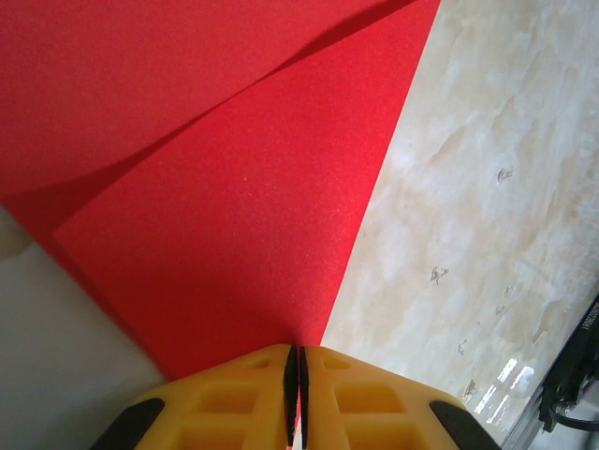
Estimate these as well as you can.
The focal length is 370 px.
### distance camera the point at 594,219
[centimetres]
That's 27.8 cm.

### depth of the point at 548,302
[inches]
Estimated at 9.9 in.

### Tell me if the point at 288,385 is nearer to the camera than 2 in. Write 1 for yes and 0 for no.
0

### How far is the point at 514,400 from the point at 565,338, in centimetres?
Around 10.7 cm, point to point.

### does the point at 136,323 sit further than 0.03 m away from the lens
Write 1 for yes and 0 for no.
1

